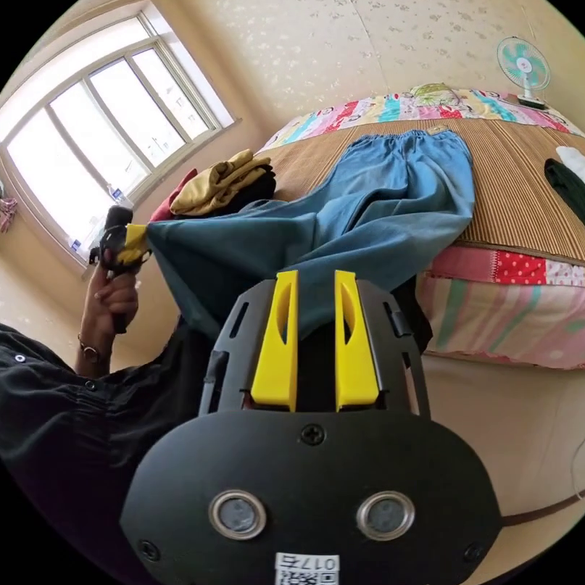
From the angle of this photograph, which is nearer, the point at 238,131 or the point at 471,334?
the point at 471,334

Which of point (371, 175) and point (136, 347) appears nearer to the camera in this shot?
point (371, 175)

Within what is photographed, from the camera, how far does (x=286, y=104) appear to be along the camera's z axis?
57.61 inches

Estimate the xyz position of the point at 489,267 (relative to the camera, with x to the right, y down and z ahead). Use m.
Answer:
(0.338, -0.036, 0.243)

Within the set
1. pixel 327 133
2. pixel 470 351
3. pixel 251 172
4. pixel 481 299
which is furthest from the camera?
pixel 327 133

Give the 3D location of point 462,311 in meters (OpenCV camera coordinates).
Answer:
(0.342, 0.045, 0.321)

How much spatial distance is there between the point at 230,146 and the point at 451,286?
6.983 feet

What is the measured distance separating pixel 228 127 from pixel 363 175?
1816 mm

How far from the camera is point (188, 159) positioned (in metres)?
1.378

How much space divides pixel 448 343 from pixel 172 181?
1954 millimetres

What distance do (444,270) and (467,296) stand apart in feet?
0.230

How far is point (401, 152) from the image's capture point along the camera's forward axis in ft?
1.665

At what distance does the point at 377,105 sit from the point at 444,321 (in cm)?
150.5

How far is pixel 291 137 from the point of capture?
120.3cm

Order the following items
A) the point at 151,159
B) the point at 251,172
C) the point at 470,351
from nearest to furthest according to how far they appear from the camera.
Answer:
the point at 470,351, the point at 251,172, the point at 151,159

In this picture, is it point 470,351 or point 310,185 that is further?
point 310,185

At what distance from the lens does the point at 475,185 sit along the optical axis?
312 millimetres

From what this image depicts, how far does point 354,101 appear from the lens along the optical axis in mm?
1197

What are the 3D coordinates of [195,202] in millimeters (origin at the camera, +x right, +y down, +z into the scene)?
(-308, -271, 556)

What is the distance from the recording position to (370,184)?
1.608 feet

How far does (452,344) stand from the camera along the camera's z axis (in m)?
0.427

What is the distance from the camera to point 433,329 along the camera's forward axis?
0.418 m

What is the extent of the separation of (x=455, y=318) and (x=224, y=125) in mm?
2453
